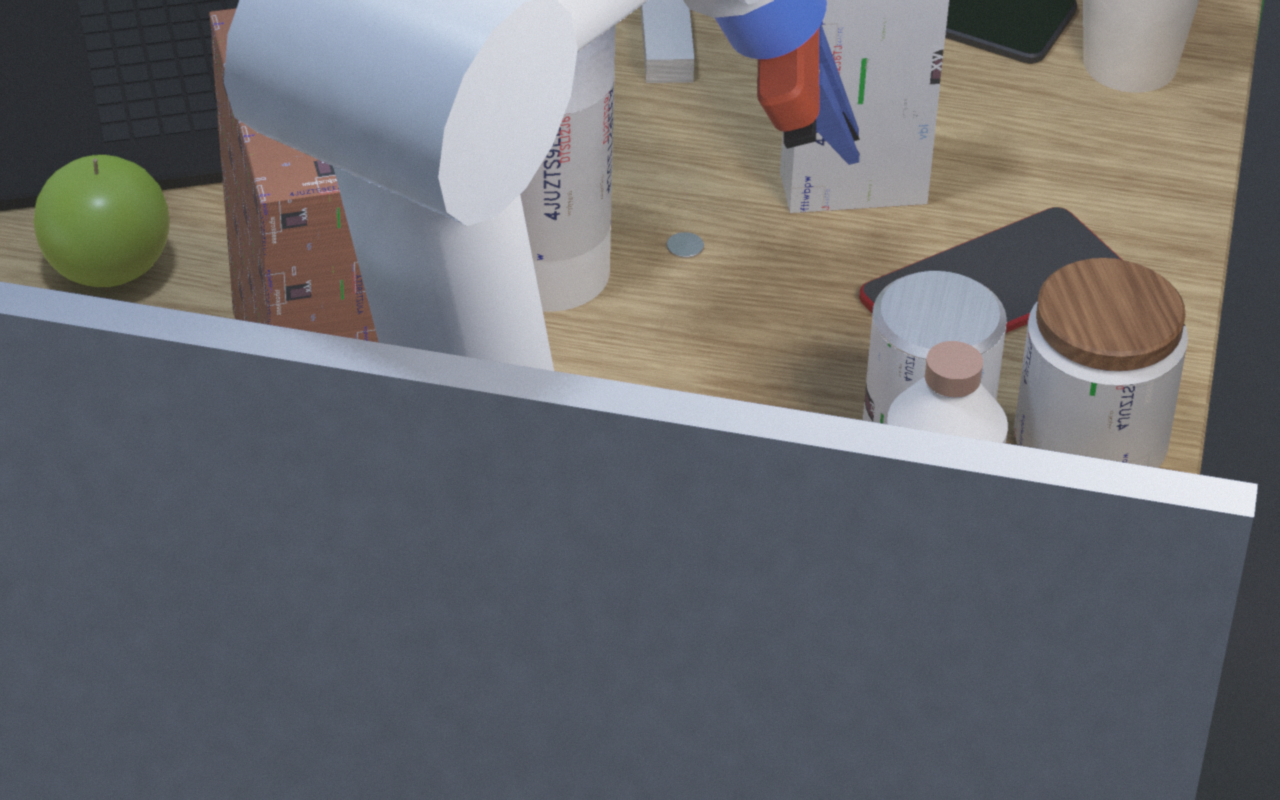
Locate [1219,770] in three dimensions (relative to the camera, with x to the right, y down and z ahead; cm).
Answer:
(50.4, 32.2, 296.6)

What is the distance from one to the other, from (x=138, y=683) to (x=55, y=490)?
0.425ft

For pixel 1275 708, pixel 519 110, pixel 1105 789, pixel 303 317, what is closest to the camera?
pixel 519 110

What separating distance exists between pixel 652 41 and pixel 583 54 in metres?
0.294

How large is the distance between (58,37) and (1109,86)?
0.682m

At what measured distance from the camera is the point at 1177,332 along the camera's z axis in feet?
6.194

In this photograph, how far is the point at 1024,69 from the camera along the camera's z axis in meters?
2.230

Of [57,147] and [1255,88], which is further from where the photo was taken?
[1255,88]

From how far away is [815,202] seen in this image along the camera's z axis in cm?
211.4

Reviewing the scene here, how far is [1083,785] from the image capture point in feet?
5.169

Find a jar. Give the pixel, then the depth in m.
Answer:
(1103, 363), 1.878 m

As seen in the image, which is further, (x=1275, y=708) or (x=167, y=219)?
(x=1275, y=708)

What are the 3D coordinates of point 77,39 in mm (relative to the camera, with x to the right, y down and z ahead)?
(-364, -233, 2210)

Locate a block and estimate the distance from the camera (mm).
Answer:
(667,41), 2212 mm

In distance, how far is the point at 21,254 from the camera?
207.3 cm

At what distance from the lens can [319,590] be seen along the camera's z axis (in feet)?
5.233

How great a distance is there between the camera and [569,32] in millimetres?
1466

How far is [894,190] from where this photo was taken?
83.29 inches

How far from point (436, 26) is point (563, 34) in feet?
0.236
